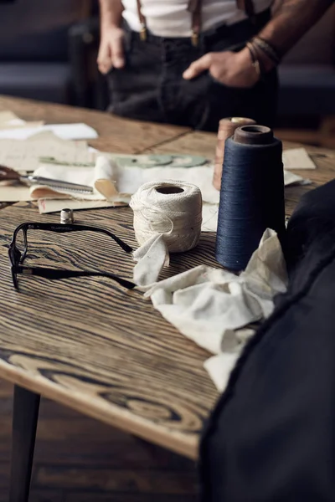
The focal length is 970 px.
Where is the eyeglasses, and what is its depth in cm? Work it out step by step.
Position in the image: (55, 273)
Opposite edges: (8, 249), (131, 251)
Apparent span = sqrt((131 - 8)^2 + (251 - 249)^2) = 123 px
True span ≈ 15.0 cm
Distance = focal length * true span / apparent span = 970 * 15.0 / 123 = 118.3 cm
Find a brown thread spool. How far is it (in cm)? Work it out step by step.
Position in the image: (222, 138)
Opposite edges: (213, 184), (234, 117)
Apparent span = sqrt((234 - 213)^2 + (184 - 117)^2) = 70 px
True span ≈ 10.0 cm
Distance = focal length * true span / apparent span = 970 * 10.0 / 70 = 138.6 cm
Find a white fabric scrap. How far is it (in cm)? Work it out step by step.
Position in the image: (223, 303)
Opposite edges: (182, 333), (283, 258)
Apparent span = sqrt((283 - 182)^2 + (333 - 258)^2) = 126 px
True span ≈ 14.3 cm
Distance = focal length * true span / apparent span = 970 * 14.3 / 126 = 110.1 cm
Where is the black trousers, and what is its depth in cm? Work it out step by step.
Position in the image: (194, 96)
Opposite edges: (109, 81), (276, 81)
Apparent span = 276 - 109 = 167 px
True span ≈ 32.8 cm
Distance = focal length * true span / apparent span = 970 * 32.8 / 167 = 190.5 cm
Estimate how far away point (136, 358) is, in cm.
104.7
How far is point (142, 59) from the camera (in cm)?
192.5
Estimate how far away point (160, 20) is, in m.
1.838
